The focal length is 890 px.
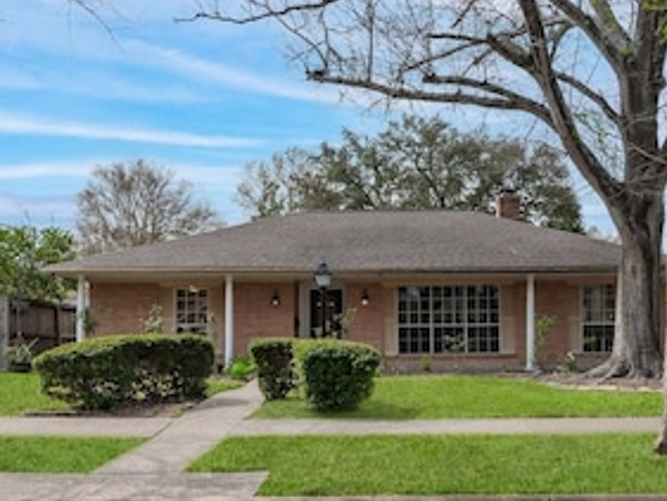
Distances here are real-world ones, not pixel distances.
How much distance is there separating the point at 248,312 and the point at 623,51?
11091mm

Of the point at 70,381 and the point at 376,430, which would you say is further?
the point at 70,381

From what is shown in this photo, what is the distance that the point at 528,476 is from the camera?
25.5 ft

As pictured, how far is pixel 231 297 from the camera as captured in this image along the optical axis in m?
21.7

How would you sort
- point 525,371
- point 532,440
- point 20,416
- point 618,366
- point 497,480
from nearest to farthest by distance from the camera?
point 497,480 < point 532,440 < point 20,416 < point 618,366 < point 525,371

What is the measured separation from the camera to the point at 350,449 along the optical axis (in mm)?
9334

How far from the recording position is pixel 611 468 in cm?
798

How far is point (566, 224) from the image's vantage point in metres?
42.2

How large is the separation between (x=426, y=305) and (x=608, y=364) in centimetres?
585

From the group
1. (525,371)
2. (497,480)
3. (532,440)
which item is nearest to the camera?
(497,480)

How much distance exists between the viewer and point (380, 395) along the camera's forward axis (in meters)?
14.8

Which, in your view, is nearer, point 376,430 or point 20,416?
point 376,430

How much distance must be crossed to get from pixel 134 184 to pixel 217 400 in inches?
1272

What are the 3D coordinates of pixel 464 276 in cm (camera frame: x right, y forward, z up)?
(320, 2162, -66)

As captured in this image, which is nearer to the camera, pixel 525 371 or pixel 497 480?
pixel 497 480

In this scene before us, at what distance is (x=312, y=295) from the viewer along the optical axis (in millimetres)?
22868

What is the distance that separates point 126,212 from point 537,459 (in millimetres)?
39287

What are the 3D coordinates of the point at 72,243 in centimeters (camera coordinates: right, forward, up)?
(-940, 3333, 17)

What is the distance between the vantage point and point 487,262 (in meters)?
21.0

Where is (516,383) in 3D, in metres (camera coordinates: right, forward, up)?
(3.50, 16.72, -2.55)

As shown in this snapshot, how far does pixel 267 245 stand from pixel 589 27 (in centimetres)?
977

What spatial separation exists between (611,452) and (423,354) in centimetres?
1305

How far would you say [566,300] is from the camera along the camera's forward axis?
21856 millimetres
